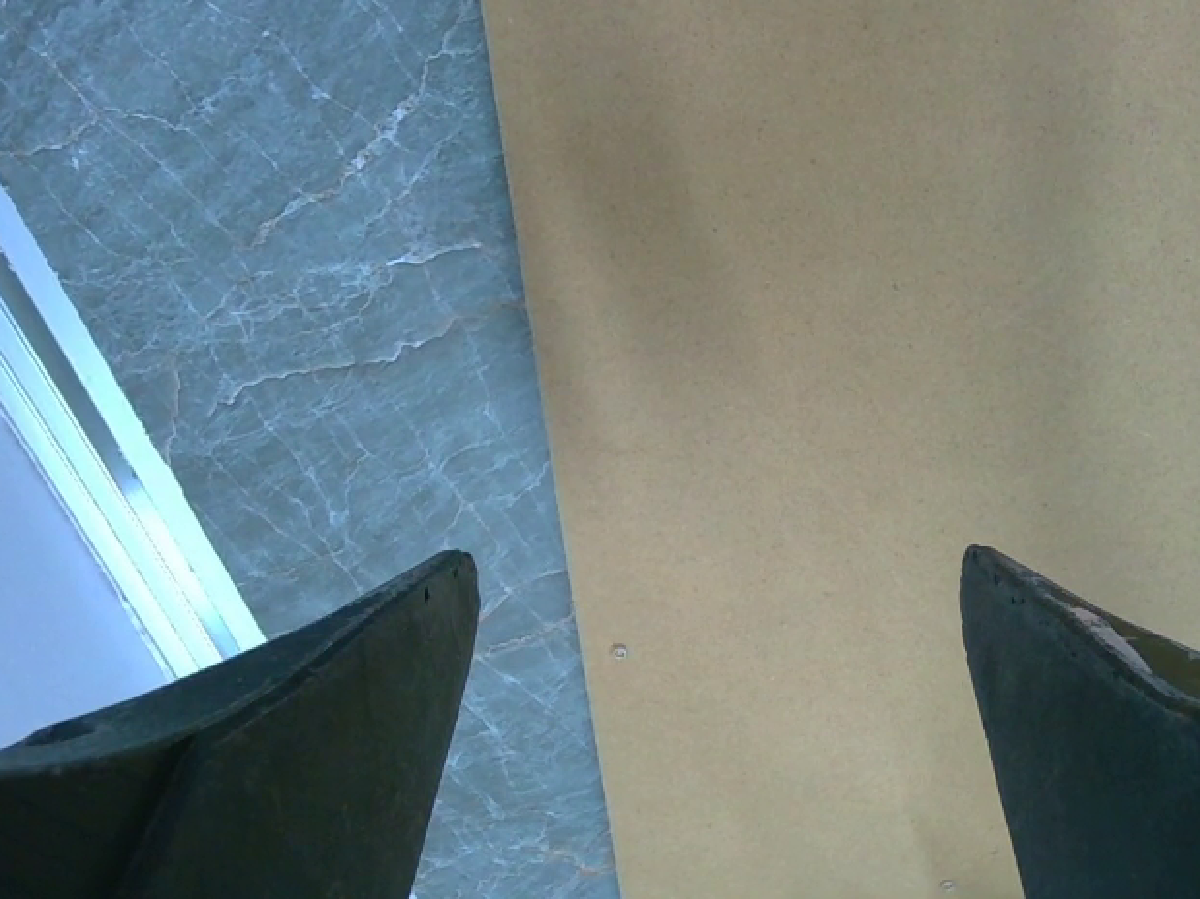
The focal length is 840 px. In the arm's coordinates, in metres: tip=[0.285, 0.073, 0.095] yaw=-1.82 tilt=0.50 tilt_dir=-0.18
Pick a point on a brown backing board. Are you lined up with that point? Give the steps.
Brown backing board: at (1034, 274)
Going straight down, the gripper lands at: (729, 413)
Error right in the picture ≈ 0.077 m
Error up in the picture ≈ 0.037 m
Picture right, in the arm's axes = (cos(yaw), sin(yaw)) = (cos(-1.82), sin(-1.82)) = (-0.247, -0.969)
Picture up, in the arm's axes = (-sin(yaw), cos(yaw)) = (0.969, -0.247)
Move = error right × picture right + error up × picture up = 0.077 × (-0.247, -0.969) + 0.037 × (0.969, -0.247) = (0.017, -0.084) m
Goal = tip + move = (0.285, 0.073) + (0.017, -0.084) = (0.302, -0.011) m
Length of the move = √(0.017² + (-0.084)²) = 0.086 m
Lined up (within 0.02 m)? 0.086 ≥ 0.02, so no
